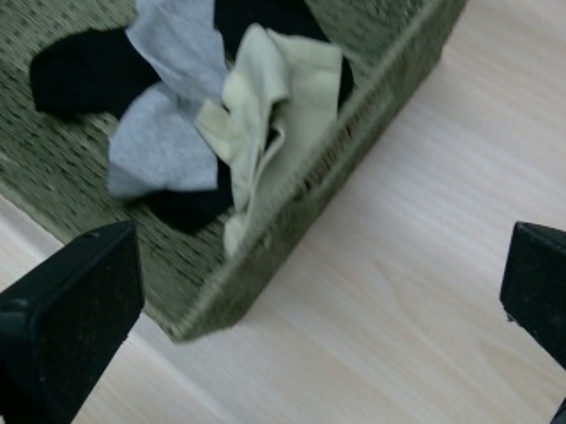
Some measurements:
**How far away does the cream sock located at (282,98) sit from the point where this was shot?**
23.8 cm or so.

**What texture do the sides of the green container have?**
A woven texture

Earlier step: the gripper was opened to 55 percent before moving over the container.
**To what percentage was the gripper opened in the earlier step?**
The gripper was opened to 55 percent.

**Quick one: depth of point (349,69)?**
The depth is 28.8 cm.

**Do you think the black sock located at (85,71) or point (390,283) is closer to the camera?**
It's point (390,283).

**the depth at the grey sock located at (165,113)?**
27.4 cm, roughly.

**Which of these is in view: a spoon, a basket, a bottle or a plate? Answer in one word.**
Basket

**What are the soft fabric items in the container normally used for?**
They are normally worn on the feet to keep them warm and comfortable.

